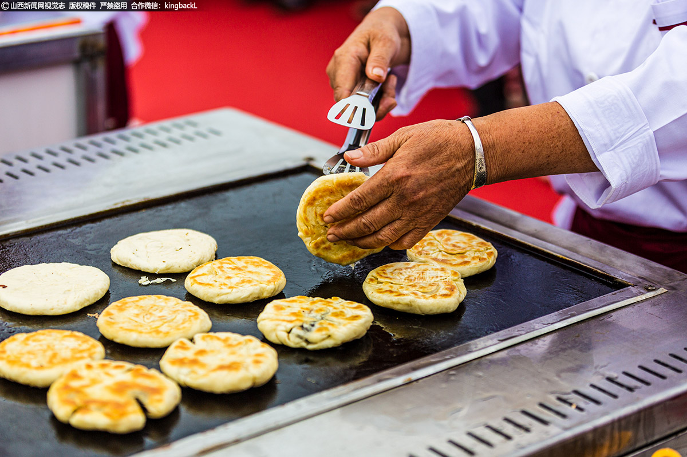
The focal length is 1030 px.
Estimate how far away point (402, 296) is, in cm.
94.6
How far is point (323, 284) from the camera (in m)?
1.009
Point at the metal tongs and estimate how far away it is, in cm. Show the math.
Pixel: (356, 123)
Endpoints: (338, 172), (368, 79)
Size in pixels = sqrt((368 - 338)^2 + (172 - 79)^2) = 98 px
Physical size: about 10.3 cm
Distance from the camera = focal length * physical size / size in pixels = 1030 * 10.3 / 98 = 108.3 cm
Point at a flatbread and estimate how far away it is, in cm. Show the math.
Pixel: (112, 396)
Endpoints: (47, 398), (181, 394)
Size in pixels = sqrt((181 - 47)^2 + (398 - 394)^2) = 134 px
Physical size: about 10.4 cm
Distance from the camera = focal length * physical size / size in pixels = 1030 * 10.4 / 134 = 79.9 cm
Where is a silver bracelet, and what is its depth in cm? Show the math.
Pixel: (477, 155)
Endpoints: (469, 116), (481, 185)
Size in pixels = sqrt((481 - 469)^2 + (185 - 116)^2) = 70 px
Physical size: about 6.6 cm
Distance from the camera = focal length * physical size / size in pixels = 1030 * 6.6 / 70 = 97.1 cm
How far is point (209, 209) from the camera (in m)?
1.163
